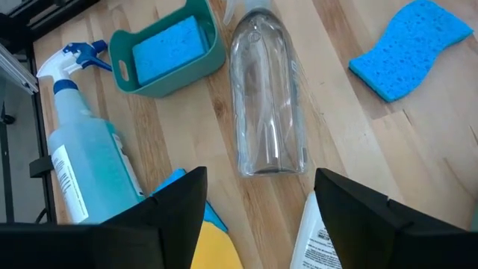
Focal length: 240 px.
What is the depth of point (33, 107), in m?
0.457
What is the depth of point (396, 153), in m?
0.269
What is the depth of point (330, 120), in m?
0.295
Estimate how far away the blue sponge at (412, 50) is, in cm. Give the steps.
Actual span ≈ 6.4 cm
Endpoints: (388, 26), (430, 68)
Span in pixels = √((430 − 388)² + (68 − 26)²) = 59 px
Depth = focal length × actual span ÷ span in pixels = 240 × 6.4 ÷ 59 = 26.0 cm
